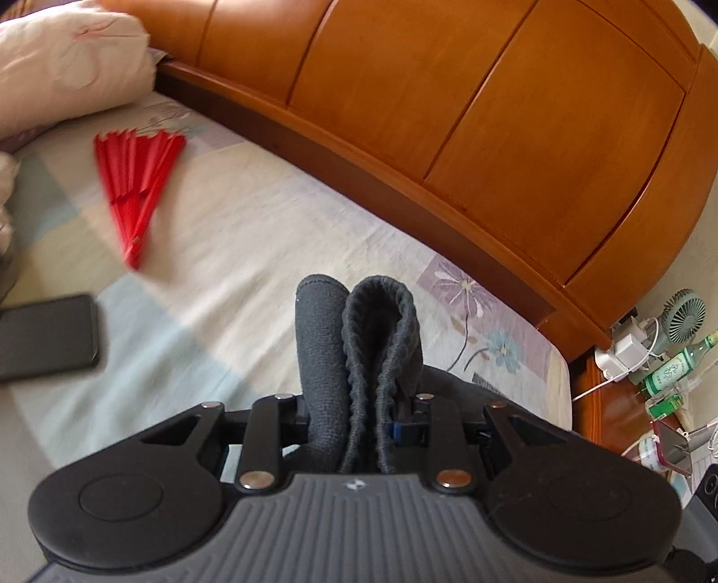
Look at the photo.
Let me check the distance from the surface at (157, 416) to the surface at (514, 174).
47.4 cm
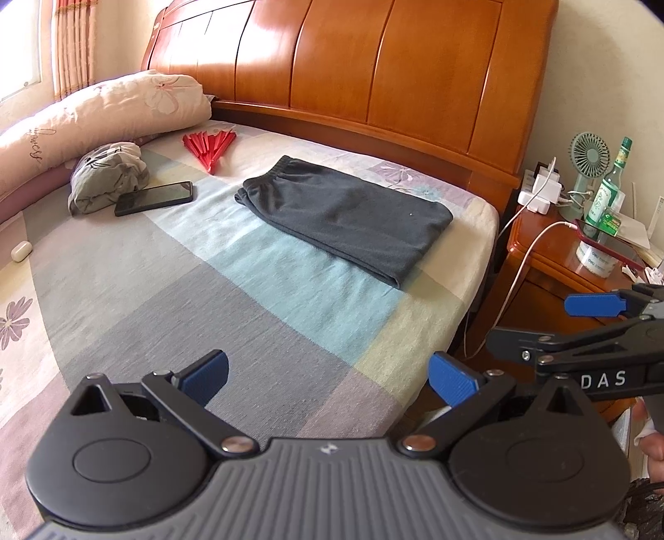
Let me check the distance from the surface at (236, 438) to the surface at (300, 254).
35.2 cm
